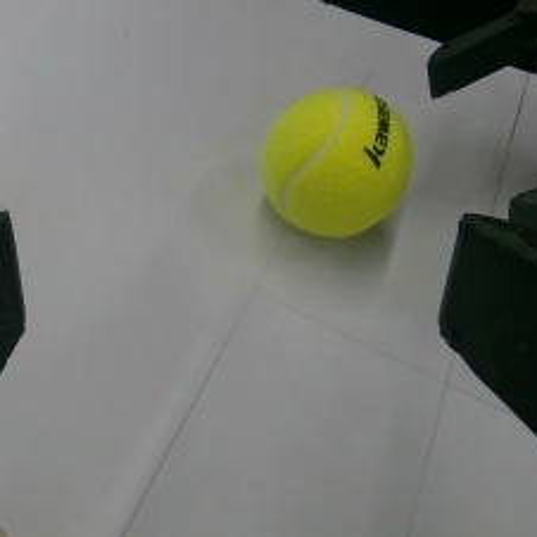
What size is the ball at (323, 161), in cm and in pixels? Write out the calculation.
Real size ≈ 6.3 cm
Endpoints: (262, 161), (412, 161)
Size in pixels = 412 - 262 = 150 px
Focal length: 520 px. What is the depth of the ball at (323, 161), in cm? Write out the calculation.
Depth = focal length * real size / size in pixels = 520 * 6.3 / 150 = 21.8 cm
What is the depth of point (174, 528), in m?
0.181
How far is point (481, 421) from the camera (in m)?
0.214
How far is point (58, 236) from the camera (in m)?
0.241
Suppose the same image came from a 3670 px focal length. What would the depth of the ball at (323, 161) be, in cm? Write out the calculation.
Depth = focal length * real size / size in pixels = 3670 * 6.3 / 150 = 154.1 cm
